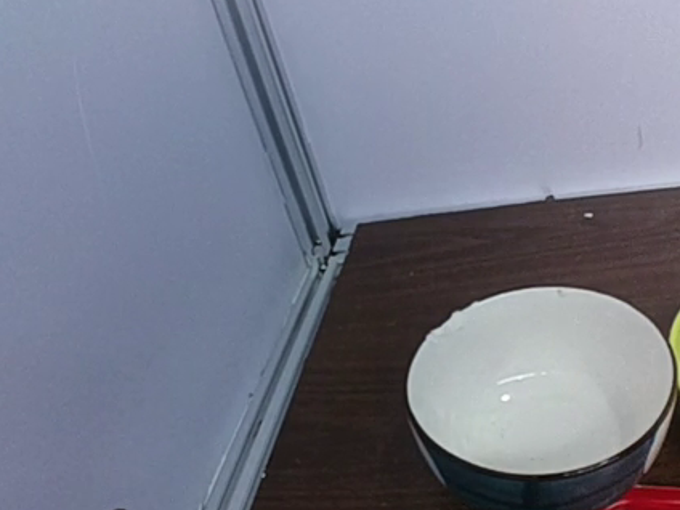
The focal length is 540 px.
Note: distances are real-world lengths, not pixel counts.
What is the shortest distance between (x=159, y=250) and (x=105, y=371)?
0.087 meters

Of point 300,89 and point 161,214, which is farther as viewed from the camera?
point 300,89

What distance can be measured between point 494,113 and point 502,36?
2.75 inches

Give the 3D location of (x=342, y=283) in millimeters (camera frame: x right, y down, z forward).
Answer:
(2, 22, 430)

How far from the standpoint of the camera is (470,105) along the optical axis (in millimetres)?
454

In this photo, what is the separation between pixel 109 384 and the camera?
0.255m

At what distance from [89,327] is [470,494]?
0.194m

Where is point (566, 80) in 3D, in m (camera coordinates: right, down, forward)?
(0.193, -0.151, 0.419)

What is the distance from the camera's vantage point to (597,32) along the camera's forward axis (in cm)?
38.9

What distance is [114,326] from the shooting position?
0.881 ft

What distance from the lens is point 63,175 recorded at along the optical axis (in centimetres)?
24.7

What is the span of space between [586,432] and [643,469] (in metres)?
0.050

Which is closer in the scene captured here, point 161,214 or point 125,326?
point 125,326

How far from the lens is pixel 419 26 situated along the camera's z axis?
0.428 m

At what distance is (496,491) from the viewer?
17.5 centimetres

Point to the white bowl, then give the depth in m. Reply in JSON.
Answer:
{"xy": [542, 392], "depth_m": 0.241}

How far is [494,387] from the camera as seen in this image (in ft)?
0.805

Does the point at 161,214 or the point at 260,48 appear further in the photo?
the point at 260,48
